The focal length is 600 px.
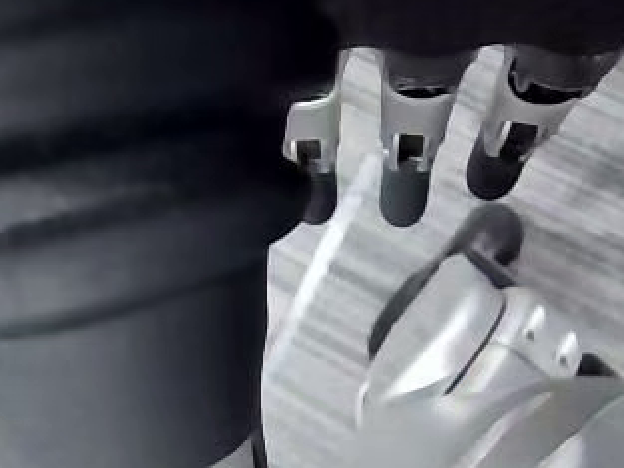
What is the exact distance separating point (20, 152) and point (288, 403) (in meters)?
0.608

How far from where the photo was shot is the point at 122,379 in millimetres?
56

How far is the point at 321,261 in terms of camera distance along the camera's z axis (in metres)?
0.643

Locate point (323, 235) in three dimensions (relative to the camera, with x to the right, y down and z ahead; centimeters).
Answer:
(1.3, 0.3, 64.8)

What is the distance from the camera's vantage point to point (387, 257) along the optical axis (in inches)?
24.46

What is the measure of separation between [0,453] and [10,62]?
0.124 feet

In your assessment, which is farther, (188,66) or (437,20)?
(437,20)

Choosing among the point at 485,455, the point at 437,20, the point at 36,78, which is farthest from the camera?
the point at 485,455

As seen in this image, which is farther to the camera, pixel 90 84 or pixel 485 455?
pixel 485 455

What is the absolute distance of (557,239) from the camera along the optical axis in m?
0.573

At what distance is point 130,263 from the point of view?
53mm

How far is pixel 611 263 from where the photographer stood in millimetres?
556

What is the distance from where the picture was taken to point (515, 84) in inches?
5.85

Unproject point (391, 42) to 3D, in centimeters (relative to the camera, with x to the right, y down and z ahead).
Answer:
(1.2, -2.8, 9.8)

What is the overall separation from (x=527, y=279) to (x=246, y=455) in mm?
549

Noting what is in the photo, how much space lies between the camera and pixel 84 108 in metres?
0.051

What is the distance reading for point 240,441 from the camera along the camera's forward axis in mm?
66

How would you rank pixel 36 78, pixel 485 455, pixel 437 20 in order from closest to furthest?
1. pixel 36 78
2. pixel 437 20
3. pixel 485 455

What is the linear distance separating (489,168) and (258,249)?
15.3cm

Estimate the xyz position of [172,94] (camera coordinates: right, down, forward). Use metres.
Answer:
(-0.012, -0.011, 0.054)

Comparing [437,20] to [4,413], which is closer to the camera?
[4,413]

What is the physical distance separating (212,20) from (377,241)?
579 mm

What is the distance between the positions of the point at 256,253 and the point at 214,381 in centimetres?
1.4
